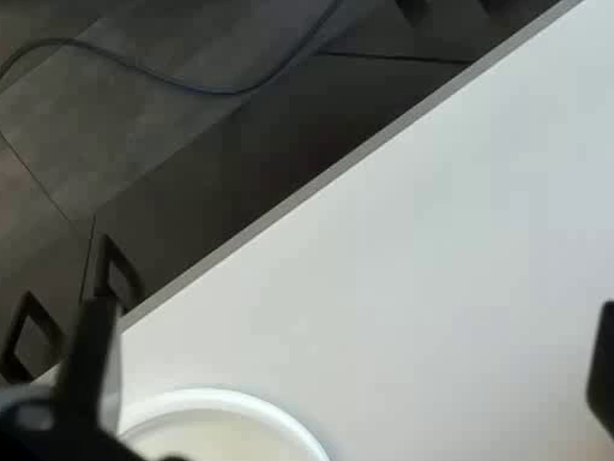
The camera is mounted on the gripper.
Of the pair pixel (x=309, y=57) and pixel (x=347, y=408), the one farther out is pixel (x=309, y=57).
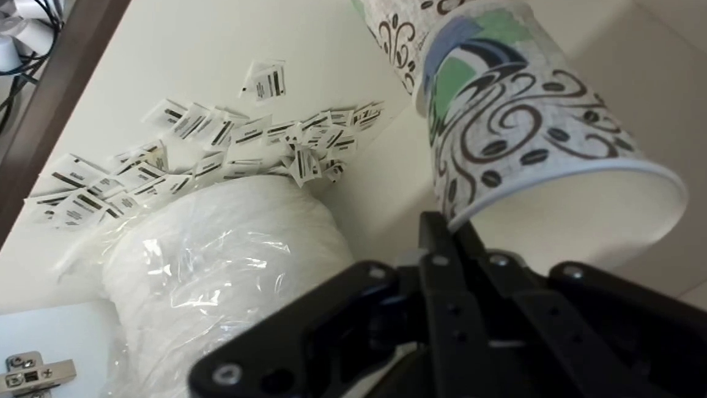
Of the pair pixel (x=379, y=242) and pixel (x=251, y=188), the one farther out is pixel (x=379, y=242).
